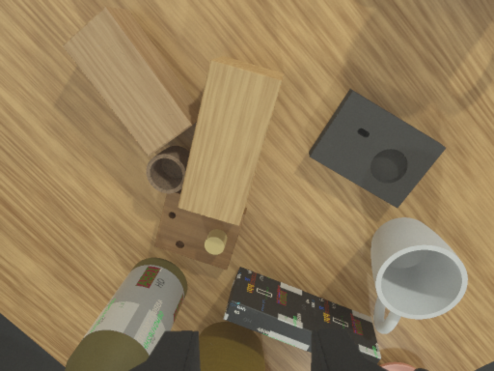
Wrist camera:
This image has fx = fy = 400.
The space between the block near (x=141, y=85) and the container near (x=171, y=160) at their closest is 0.4 cm.
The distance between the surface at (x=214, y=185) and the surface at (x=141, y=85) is 10.0 cm.
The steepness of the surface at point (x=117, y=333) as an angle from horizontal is 90°.
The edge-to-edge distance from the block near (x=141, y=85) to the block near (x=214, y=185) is 0.5 cm.
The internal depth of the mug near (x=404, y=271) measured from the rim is 6.3 cm.
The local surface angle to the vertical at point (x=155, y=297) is 0°.
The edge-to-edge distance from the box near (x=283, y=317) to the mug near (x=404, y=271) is 1.6 cm.
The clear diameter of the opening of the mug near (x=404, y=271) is 6.4 cm.
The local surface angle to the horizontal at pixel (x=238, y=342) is 82°.
